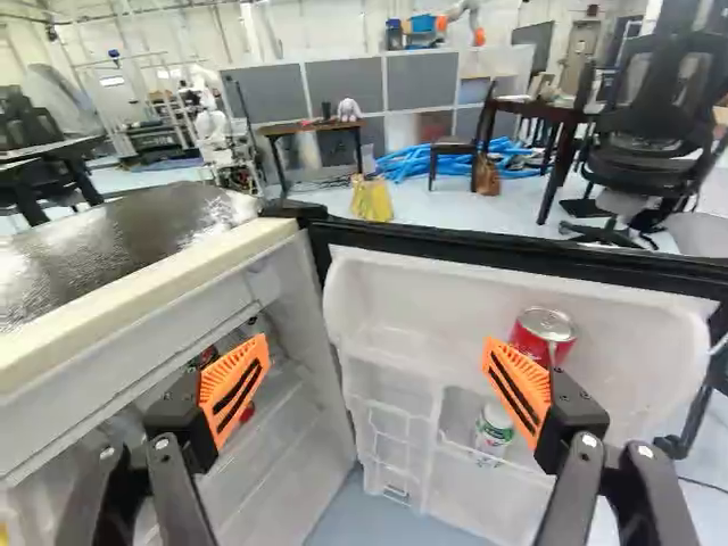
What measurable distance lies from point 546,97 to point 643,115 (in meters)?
0.81

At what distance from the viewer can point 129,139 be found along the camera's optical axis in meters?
4.41

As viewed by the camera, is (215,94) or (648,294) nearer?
(648,294)

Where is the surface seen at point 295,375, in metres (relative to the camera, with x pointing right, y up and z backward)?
(-0.189, -0.217, -0.639)

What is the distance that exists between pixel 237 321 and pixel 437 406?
341 mm

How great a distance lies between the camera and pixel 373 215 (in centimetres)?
221.6

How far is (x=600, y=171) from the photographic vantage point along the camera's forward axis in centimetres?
147.1

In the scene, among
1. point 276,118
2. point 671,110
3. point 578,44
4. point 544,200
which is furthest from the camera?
point 578,44

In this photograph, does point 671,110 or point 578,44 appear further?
point 578,44

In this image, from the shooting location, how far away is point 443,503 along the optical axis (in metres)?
0.64

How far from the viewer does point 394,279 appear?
364mm

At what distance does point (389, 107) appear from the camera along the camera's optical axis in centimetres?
313.6

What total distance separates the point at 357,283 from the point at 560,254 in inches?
9.54

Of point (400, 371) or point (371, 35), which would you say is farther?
point (371, 35)

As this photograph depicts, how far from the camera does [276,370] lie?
63.1 centimetres

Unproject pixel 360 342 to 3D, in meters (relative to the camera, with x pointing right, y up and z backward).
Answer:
(-0.023, -0.087, -0.399)

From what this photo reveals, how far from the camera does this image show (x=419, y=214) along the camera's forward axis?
2357 millimetres

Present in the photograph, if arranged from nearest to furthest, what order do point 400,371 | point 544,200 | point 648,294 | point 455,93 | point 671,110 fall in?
1. point 648,294
2. point 400,371
3. point 671,110
4. point 544,200
5. point 455,93

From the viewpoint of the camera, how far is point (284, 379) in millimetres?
637

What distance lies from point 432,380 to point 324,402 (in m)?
0.44

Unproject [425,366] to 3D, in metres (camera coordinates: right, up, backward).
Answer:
(0.068, -0.112, -0.366)

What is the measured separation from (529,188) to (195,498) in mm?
3226

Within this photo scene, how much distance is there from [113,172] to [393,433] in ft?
21.32
